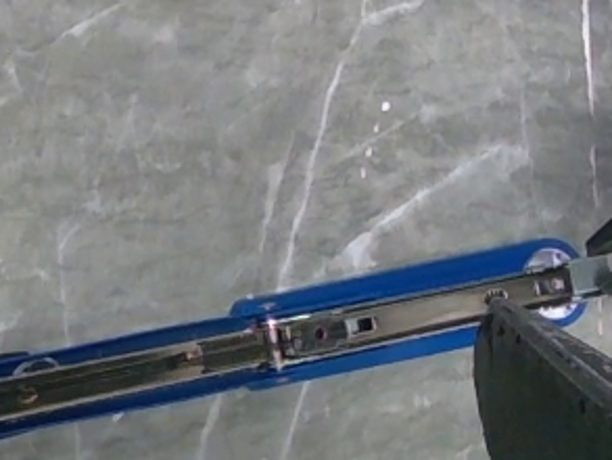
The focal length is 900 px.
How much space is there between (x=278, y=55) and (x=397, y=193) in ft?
0.234

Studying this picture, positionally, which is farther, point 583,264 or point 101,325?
point 583,264

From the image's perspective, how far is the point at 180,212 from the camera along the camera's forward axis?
1.060 ft

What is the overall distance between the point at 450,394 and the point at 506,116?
11.8 centimetres

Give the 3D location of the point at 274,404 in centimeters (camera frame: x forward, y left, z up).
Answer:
(32.8, 1.2, -6.3)

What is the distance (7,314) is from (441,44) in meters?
0.204

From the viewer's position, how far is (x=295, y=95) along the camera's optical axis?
0.347 metres

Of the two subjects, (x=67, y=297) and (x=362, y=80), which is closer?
(x=67, y=297)

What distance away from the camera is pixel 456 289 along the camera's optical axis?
349 mm

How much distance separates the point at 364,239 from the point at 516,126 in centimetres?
8.9

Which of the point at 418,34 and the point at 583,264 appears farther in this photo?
the point at 418,34

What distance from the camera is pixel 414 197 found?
0.362 m

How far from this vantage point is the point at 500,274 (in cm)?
35.8

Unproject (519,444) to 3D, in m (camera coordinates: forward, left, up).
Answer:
(0.127, -0.029, -0.029)

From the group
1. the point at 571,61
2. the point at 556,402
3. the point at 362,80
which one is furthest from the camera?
the point at 571,61

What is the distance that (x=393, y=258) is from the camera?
355 mm

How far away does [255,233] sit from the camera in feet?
1.094

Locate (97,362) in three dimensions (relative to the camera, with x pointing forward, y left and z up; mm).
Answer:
(296, 69, -44)

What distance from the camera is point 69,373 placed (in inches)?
11.49

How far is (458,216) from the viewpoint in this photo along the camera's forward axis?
36.9 centimetres

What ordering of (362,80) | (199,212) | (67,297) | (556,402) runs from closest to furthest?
(556,402) < (67,297) < (199,212) < (362,80)

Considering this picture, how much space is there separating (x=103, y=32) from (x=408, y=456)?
19.4cm
